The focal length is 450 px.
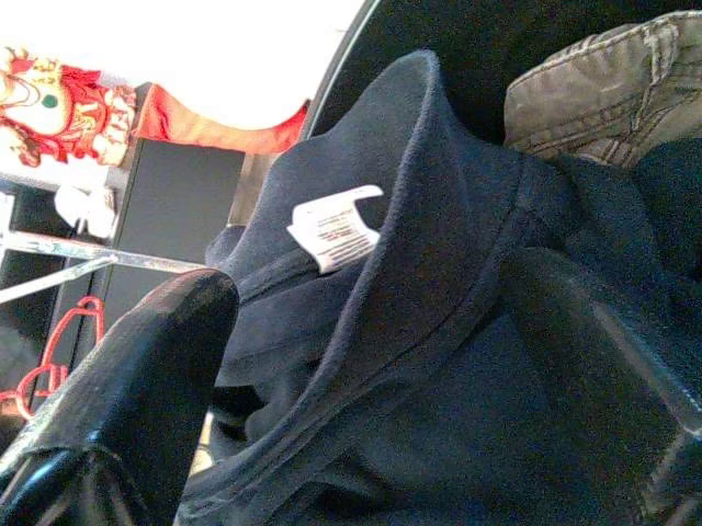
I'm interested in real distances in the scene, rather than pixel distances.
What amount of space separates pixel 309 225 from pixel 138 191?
45.86 inches

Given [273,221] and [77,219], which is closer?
[273,221]

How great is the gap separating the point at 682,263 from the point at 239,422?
160 mm

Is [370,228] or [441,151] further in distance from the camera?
[370,228]

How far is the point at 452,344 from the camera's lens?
0.422ft

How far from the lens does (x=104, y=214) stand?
1.168 meters

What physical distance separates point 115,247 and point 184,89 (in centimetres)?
60.3

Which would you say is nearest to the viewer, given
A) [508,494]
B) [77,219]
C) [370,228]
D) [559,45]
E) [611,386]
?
[611,386]

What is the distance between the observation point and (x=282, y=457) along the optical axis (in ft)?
0.414

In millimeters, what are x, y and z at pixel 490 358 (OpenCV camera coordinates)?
(40, 28, 125)

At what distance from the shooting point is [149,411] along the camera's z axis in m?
0.063

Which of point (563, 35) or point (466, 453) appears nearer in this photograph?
point (466, 453)

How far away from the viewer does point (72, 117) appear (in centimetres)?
117.3

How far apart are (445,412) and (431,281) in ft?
0.128

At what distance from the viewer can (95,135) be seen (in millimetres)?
1197

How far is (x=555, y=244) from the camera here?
142mm

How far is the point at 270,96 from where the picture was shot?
0.737 m

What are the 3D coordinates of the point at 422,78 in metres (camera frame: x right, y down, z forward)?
(0.024, -0.060, 0.148)

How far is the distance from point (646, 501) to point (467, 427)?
65 mm

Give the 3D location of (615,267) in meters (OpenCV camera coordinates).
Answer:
(0.078, 0.003, 0.129)

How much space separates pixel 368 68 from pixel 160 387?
0.184m

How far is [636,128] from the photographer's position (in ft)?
0.635

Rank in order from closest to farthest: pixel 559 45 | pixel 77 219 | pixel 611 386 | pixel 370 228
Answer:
pixel 611 386
pixel 370 228
pixel 559 45
pixel 77 219
